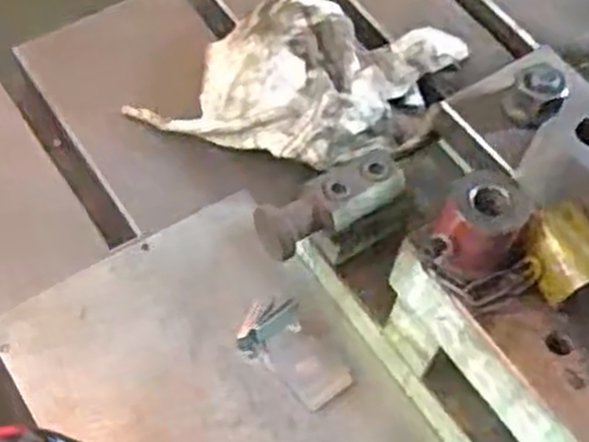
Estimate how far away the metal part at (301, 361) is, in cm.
57.6
